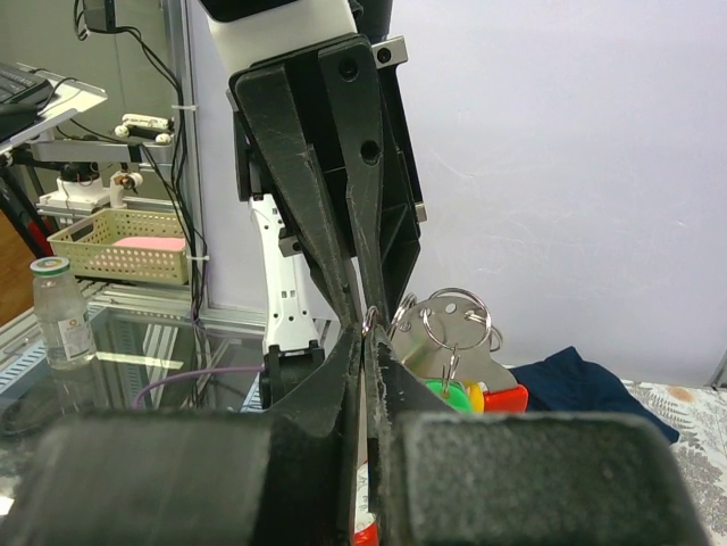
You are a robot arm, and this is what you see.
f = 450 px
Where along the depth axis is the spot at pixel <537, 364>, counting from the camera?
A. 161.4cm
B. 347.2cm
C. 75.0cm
C.
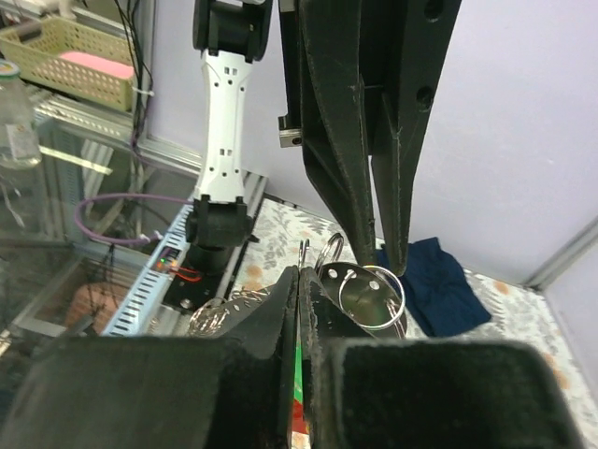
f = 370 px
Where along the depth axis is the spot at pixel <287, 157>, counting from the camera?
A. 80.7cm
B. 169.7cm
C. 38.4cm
A.
